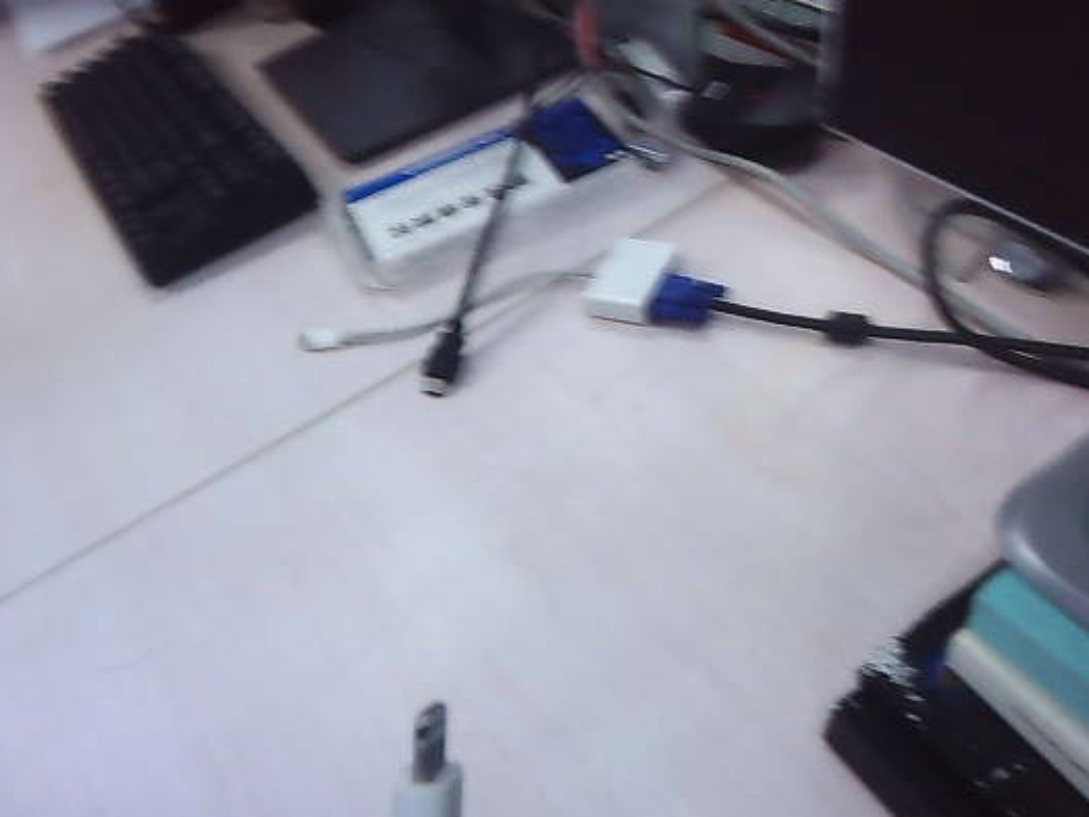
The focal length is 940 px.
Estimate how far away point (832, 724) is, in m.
0.368
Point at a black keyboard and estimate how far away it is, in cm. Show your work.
Location: (192, 181)
Opposite edges: (98, 194), (243, 109)
Span in pixels = √((243 − 98)² + (194 − 109)²) = 168 px
True span ≈ 12.9 cm
Depth = focal length × true span ÷ span in pixels = 940 × 12.9 ÷ 168 = 72.2 cm
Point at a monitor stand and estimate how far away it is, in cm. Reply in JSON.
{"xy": [404, 67], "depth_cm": 79.7}
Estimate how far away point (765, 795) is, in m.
0.374
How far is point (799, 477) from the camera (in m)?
0.467
